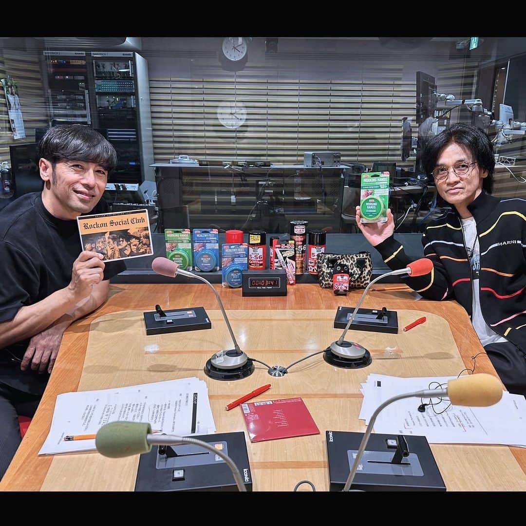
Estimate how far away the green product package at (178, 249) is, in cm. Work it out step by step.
Edges: (177, 228), (180, 268)
Actual size ≈ 19.9 cm
Apparent size = √((180 - 177)² + (268 - 228)²) = 40 px
Focal length ≈ 440 px
Distance from the camera = focal length · actual size / apparent size = 440 · 19.9 / 40 = 218.9 cm
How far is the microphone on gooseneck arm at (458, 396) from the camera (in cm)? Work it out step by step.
Edges: (345, 483), (503, 388)
Actual size ≈ 29.0 cm
Apparent size = √((503 - 345)² + (483 - 388)²) = 184 px
Distance from the camera = focal length · actual size / apparent size = 440 · 29.0 / 184 = 69.3 cm
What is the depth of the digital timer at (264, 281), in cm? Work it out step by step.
Edges: (241, 283), (287, 283)
Actual size ≈ 20.6 cm
Apparent size = 287 - 241 = 46 px
Distance from the camera = focal length · actual size / apparent size = 440 · 20.6 / 46 = 197.0 cm
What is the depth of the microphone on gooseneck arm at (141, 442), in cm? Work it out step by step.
Edges: (95, 434), (240, 471)
Actual size ≈ 21.8 cm
Apparent size = √((240 - 95)² + (471 - 434)²) = 150 px
Distance from the camera = focal length · actual size / apparent size = 440 · 21.8 / 150 = 63.9 cm
